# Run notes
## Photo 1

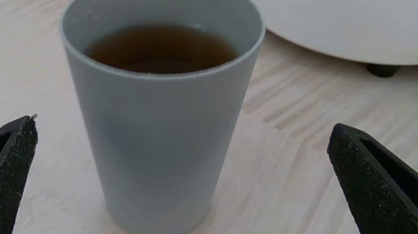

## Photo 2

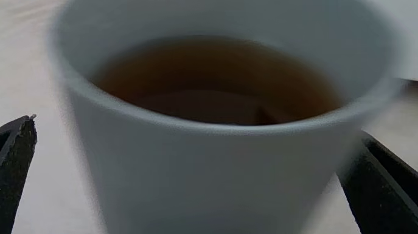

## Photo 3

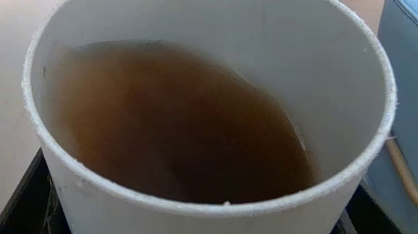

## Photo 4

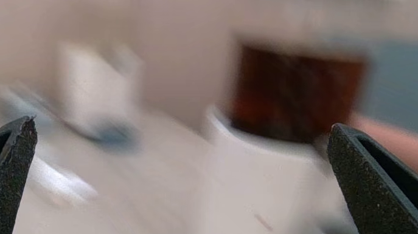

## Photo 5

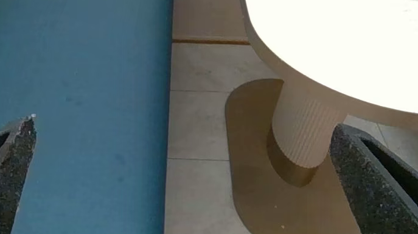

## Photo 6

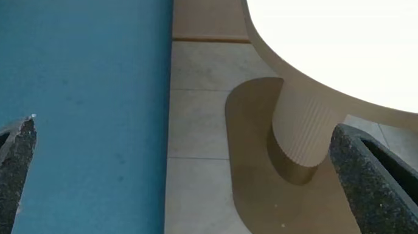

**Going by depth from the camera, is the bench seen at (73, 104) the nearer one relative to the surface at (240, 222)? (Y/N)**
Y

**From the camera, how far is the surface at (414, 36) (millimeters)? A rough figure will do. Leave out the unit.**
451

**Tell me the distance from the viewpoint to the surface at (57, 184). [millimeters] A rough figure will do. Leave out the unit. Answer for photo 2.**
199

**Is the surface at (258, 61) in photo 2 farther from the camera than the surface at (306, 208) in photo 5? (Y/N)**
N

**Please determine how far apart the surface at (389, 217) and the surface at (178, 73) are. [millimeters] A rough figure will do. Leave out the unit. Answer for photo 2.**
72

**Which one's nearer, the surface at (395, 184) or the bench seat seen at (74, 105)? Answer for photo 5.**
surface at (395, 184)

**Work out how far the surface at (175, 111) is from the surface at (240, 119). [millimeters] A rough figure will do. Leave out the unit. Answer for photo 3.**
19

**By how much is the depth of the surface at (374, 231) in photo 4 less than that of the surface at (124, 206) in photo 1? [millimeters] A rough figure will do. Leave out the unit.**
81

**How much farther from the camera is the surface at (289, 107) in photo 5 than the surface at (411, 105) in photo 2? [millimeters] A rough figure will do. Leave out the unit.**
778

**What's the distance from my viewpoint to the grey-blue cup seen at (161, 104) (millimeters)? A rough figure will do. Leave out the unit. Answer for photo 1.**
147

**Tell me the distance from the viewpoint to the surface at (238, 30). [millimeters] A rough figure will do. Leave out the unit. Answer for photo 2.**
126

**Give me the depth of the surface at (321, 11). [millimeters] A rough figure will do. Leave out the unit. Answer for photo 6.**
473

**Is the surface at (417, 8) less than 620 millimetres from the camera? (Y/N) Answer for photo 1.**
Y

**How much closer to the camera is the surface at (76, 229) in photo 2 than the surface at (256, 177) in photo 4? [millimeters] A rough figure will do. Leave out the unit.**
356

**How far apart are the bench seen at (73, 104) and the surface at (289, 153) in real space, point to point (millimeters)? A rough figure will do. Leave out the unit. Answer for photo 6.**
629

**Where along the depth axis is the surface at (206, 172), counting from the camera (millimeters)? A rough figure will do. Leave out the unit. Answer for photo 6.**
1163

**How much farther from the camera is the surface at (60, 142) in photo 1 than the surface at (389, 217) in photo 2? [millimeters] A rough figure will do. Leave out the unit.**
147

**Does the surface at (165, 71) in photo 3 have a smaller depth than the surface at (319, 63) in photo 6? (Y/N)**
Y

